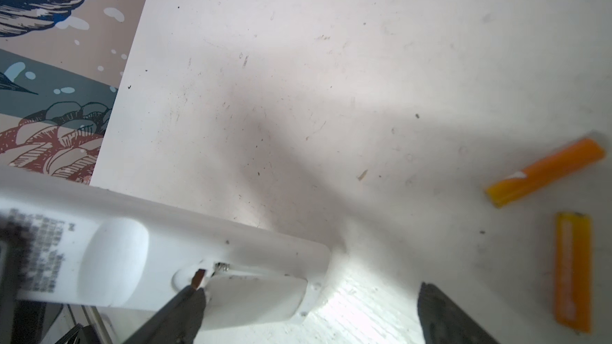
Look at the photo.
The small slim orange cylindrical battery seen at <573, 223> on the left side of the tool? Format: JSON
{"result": false}

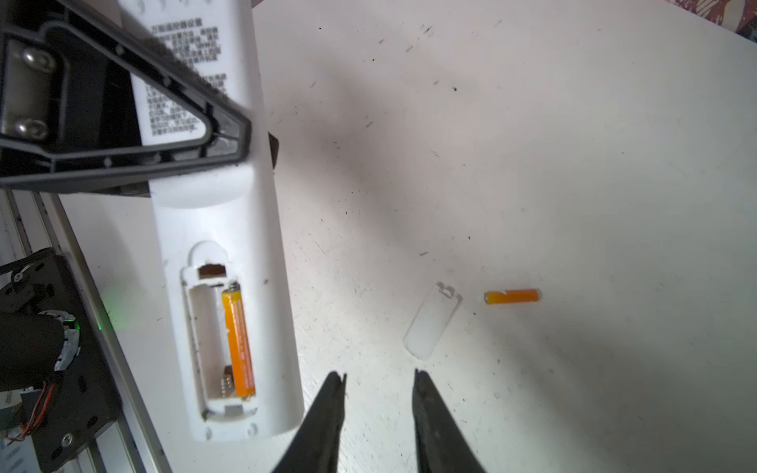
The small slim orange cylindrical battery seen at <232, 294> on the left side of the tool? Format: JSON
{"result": true}

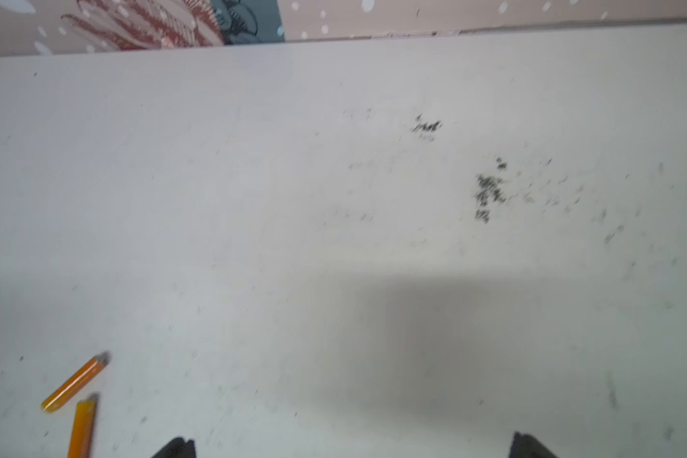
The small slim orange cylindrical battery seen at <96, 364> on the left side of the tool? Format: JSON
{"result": true}

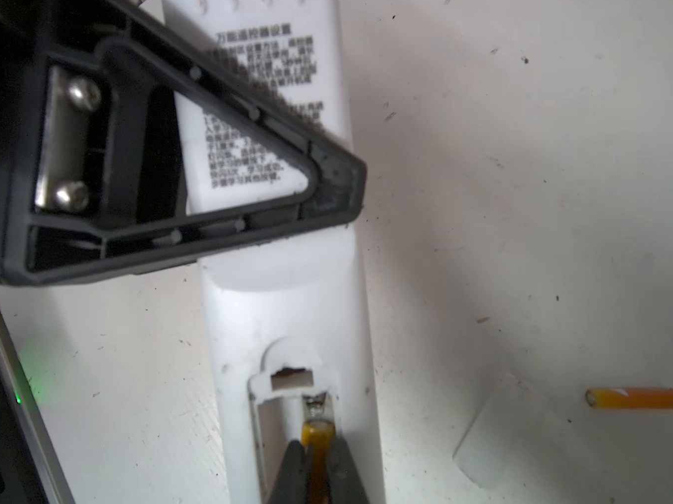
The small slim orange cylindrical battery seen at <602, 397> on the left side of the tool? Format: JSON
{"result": false}

